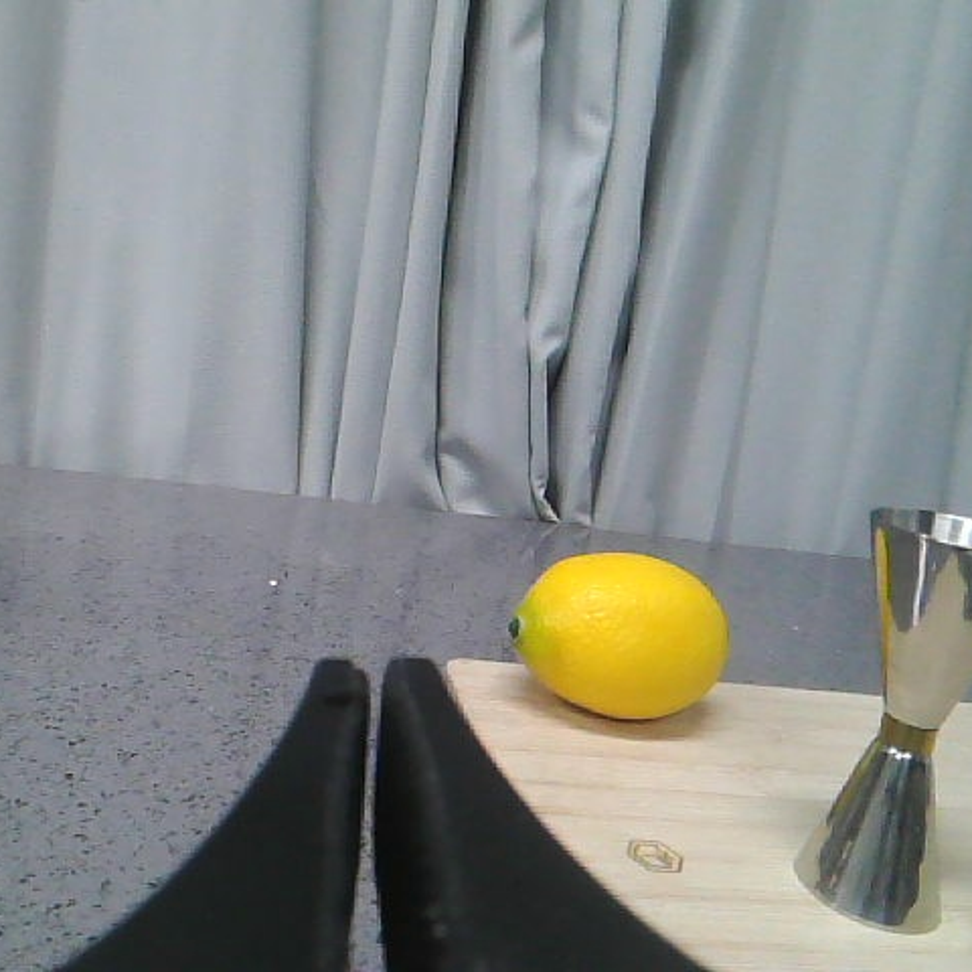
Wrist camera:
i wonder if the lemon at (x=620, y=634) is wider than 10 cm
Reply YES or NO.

NO

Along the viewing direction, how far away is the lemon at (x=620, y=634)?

Roughly 37.4 cm.

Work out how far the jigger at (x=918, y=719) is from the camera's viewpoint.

Somewhere near 29.4 cm.

